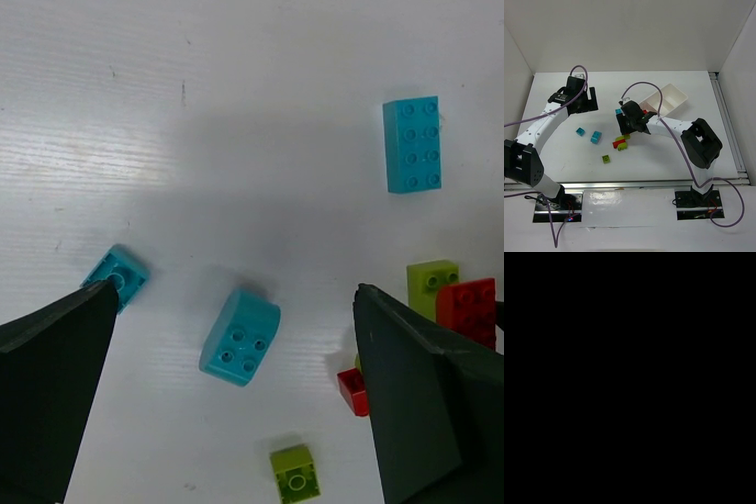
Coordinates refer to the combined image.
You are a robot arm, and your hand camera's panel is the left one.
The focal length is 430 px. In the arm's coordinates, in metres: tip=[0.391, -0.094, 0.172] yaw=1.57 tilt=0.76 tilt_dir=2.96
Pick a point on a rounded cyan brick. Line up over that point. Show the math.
Rounded cyan brick: at (240, 337)
Spot straight below the gripper: (201, 237)
Offset right in the picture ≈ 0.022 m
Offset up in the picture ≈ -0.061 m
Picture right, in the arm's axes = (cos(yaw), sin(yaw)) = (cos(1.57), sin(1.57)) = (0.001, 1.000)
Picture up, in the arm's axes = (-sin(yaw), cos(yaw)) = (-1.000, 0.001)
Move = offset right · picture right + offset up · picture up = 0.022 · (0.001, 1.000) + (-0.061) · (-1.000, 0.001) = (0.061, 0.022) m
Target = tip + move = (0.391, -0.094) + (0.061, 0.022) = (0.452, -0.072) m
Distance to move = √(0.061² + 0.022²) = 0.065 m
Lined up already (within 0.02 m)? 0.065 ≥ 0.02, so no
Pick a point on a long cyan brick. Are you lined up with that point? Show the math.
Long cyan brick: at (411, 144)
Spot straight below the gripper: (201, 237)
Offset right in the picture ≈ 0.140 m
Offset up in the picture ≈ 0.065 m
Picture right, in the arm's axes = (cos(yaw), sin(yaw)) = (cos(1.57), sin(1.57)) = (0.001, 1.000)
Picture up, in the arm's axes = (-sin(yaw), cos(yaw)) = (-1.000, 0.001)
Move = offset right · picture right + offset up · picture up = 0.140 · (0.001, 1.000) + 0.065 · (-1.000, 0.001) = (-0.065, 0.140) m
Target = tip + move = (0.391, -0.094) + (-0.065, 0.140) = (0.326, 0.046) m
Distance to move = √((-0.065)² + 0.140²) = 0.154 m
Lined up (within 0.02 m)? 0.154 ≥ 0.02, so no
